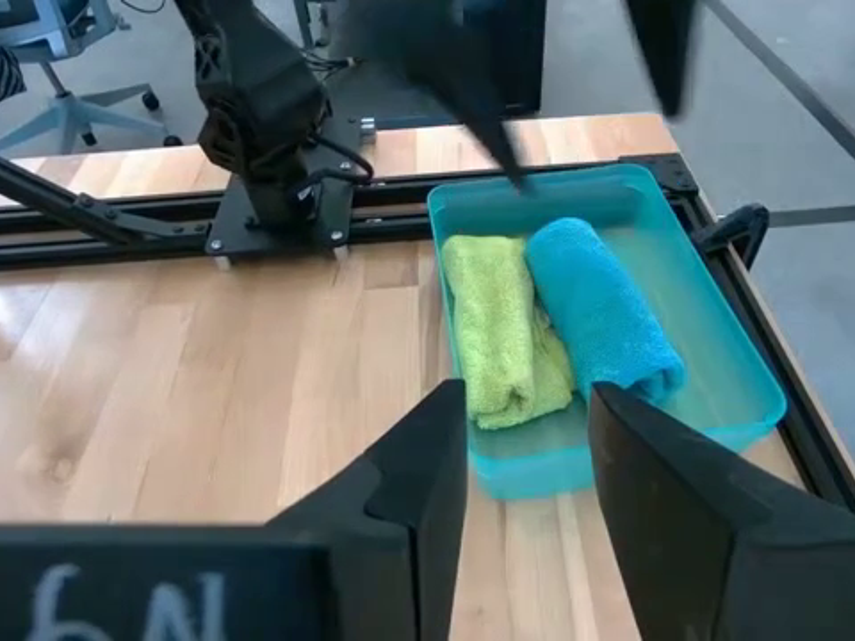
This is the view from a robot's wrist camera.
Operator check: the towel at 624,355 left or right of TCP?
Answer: right
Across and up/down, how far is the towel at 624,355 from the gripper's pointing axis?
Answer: right: 92 millimetres and down: 95 millimetres
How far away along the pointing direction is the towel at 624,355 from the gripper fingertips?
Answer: approximately 244 millimetres
